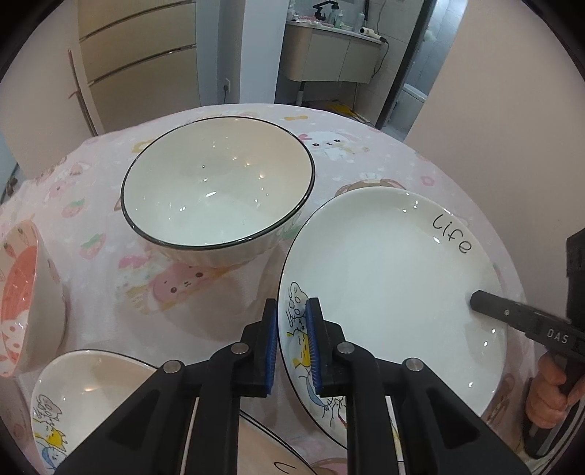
**Is pixel (405, 370) more in the foreground than pixel (195, 165)? True or false?**
True

**In this picture, how far from the camera is pixel (397, 375)? Give it in cm. A rough figure will do. Number only.**
6

**What's the distance between pixel (208, 155) and pixel (405, 370)? Give it in cm. A rough figure will do. Number only.**
17

**Is pixel (212, 104) in front of pixel (254, 297), as seen from the camera? True or false?**
False

**Which one is closer to the lens, pixel (208, 155) or pixel (305, 183), in this image?**
pixel (305, 183)

**Next, the distance between pixel (305, 183) and pixel (254, 297). Give it in cm. A rough figure will do. Number only.**
8

